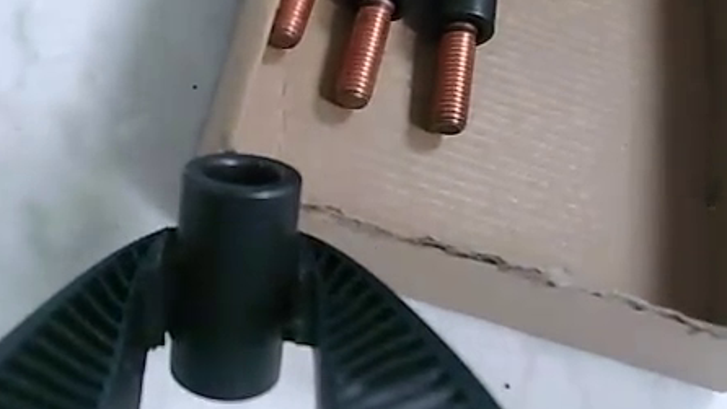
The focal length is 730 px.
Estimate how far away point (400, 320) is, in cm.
10.5
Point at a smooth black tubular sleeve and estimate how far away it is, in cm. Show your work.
Location: (238, 219)
Edges: (228, 400), (240, 154)
Size in the image = sqrt((240 - 228)^2 + (400 - 154)^2) = 246 px
True size ≈ 4.2 cm
Distance from the camera = focal length * true size / size in the image = 730 * 4.2 / 246 = 12.5 cm
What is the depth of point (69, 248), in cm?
16.7
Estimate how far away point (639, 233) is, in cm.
20.2
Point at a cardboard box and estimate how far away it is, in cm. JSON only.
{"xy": [602, 93], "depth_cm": 21.5}
